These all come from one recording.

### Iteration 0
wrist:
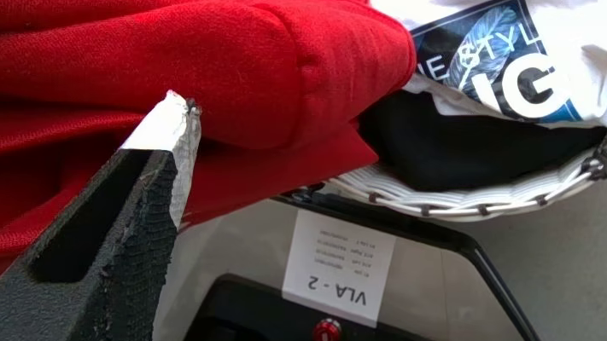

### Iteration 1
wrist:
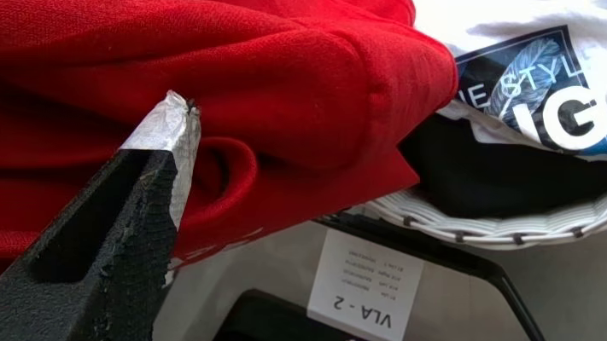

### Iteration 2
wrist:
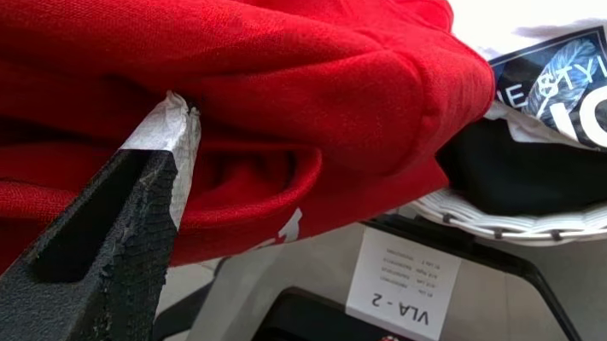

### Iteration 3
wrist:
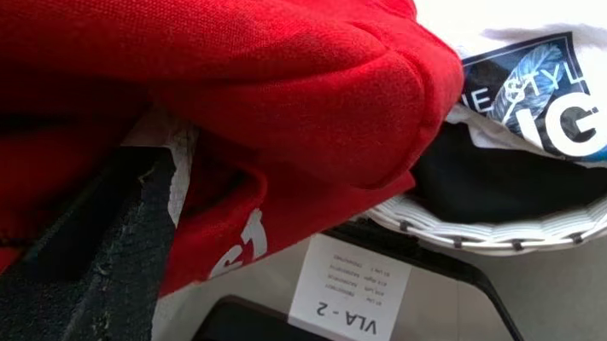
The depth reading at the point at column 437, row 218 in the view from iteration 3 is 45.4 centimeters.
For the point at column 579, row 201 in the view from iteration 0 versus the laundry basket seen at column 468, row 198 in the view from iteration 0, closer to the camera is the laundry basket seen at column 468, row 198 in the view from iteration 0.
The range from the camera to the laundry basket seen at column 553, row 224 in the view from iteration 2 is 42.9 centimeters.
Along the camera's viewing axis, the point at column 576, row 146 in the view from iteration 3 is 38.3 centimeters out.
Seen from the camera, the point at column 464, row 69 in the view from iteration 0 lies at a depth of 39.5 centimeters.
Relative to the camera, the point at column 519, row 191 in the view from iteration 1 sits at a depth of 43.5 centimeters.
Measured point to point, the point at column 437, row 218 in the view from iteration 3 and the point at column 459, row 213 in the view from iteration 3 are 2.0 centimeters apart.
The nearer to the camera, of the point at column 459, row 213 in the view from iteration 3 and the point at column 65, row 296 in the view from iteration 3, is the point at column 65, row 296 in the view from iteration 3.
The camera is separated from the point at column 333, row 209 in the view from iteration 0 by 56.0 centimeters.
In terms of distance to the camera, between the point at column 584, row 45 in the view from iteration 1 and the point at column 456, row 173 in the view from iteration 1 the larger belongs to the point at column 456, row 173 in the view from iteration 1.
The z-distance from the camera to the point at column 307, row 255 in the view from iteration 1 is 58.5 centimeters.
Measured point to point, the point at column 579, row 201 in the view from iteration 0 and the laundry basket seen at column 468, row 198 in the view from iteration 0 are 34.9 centimeters apart.
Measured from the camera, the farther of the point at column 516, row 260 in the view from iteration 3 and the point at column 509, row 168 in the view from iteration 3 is the point at column 516, row 260 in the view from iteration 3.
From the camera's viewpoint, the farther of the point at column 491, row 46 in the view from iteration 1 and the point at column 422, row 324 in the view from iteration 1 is the point at column 422, row 324 in the view from iteration 1.
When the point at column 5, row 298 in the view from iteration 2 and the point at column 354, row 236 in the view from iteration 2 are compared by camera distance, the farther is the point at column 354, row 236 in the view from iteration 2.
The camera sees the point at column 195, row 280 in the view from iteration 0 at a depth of 63.6 centimeters.
